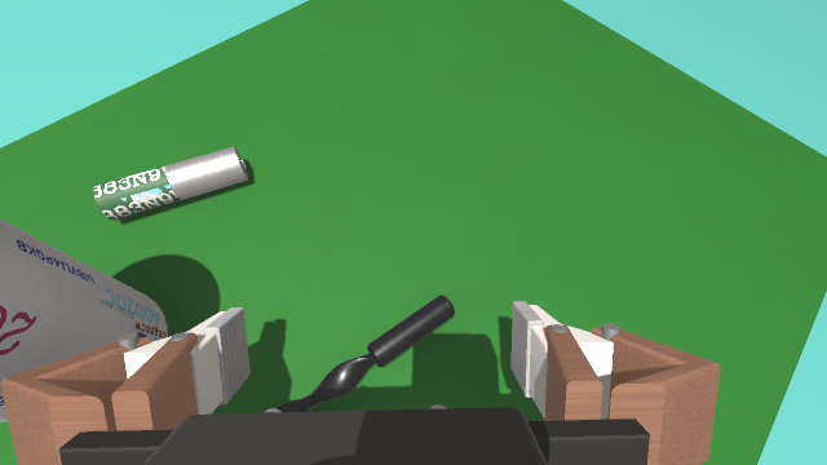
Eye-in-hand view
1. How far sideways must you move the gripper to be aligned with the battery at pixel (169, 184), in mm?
Best guess: 105 millimetres to the left.
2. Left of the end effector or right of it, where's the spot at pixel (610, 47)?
My answer: right.
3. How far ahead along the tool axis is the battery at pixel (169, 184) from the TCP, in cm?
Approx. 5.4 centimetres.
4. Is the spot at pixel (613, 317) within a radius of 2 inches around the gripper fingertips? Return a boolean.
False
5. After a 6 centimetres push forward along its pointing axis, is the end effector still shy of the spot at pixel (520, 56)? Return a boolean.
True
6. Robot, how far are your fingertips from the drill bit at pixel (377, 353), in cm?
It measures 2.4 centimetres.
